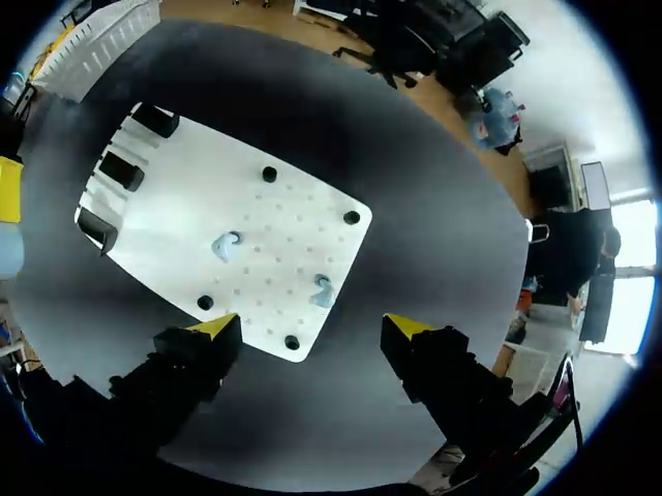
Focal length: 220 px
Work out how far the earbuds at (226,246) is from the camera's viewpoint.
Estimated at 14.7 centimeters.
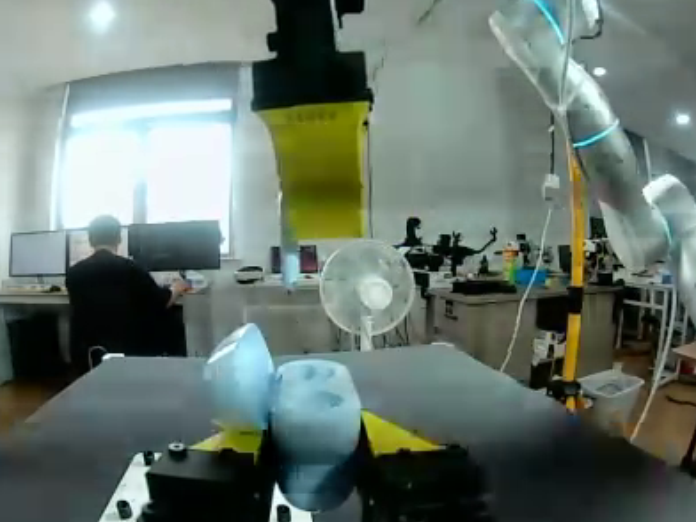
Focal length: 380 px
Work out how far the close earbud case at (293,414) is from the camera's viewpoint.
Estimated at 8.6 centimeters.
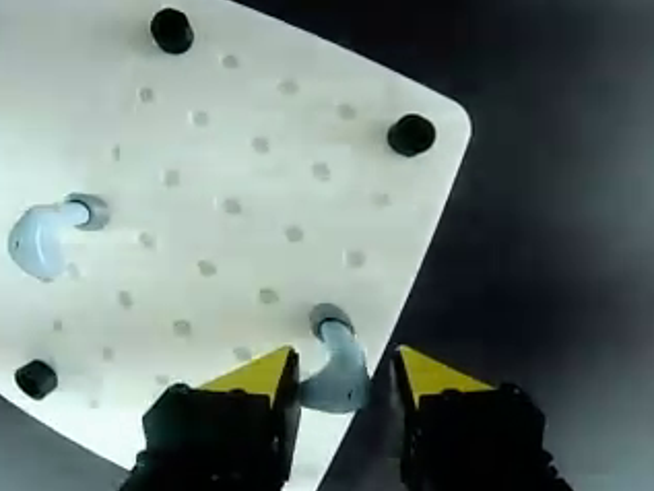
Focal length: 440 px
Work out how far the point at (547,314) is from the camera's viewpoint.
Estimated at 14.8 centimeters.
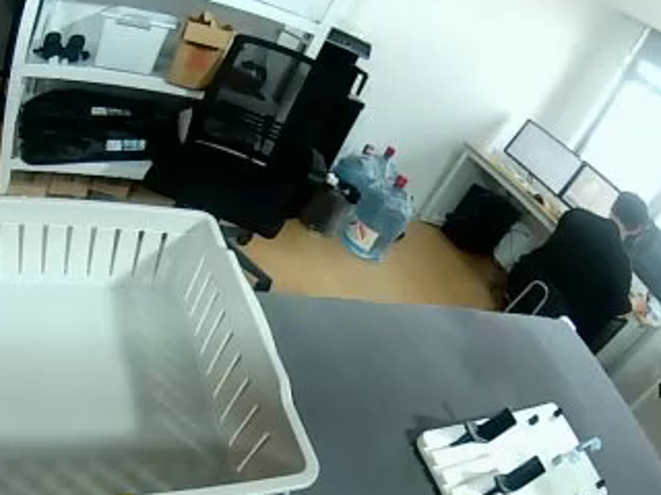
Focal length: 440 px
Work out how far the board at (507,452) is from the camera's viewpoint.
Estimated at 39.6 centimeters.
